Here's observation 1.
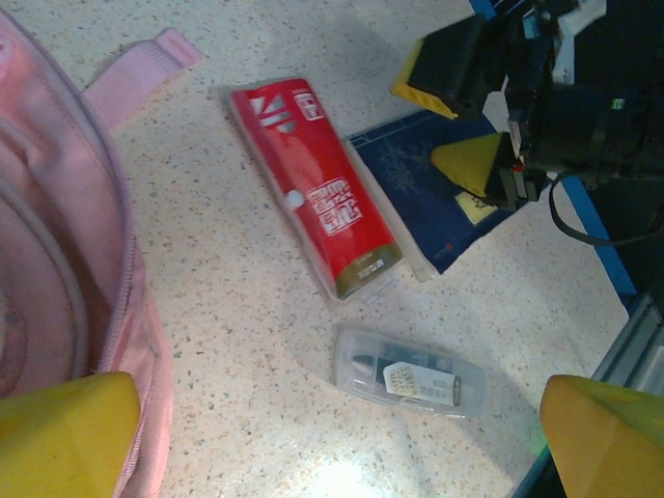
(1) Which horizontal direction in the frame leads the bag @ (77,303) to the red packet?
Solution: Right
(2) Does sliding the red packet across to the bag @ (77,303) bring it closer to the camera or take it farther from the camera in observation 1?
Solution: Closer
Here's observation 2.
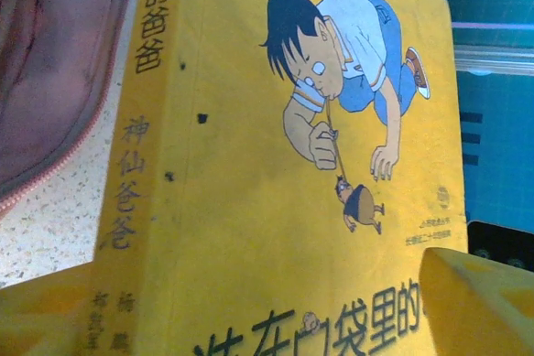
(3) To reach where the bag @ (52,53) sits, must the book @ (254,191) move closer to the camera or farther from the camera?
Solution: Farther
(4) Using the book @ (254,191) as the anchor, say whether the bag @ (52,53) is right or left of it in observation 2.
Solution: Left
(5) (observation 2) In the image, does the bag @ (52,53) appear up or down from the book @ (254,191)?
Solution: Up
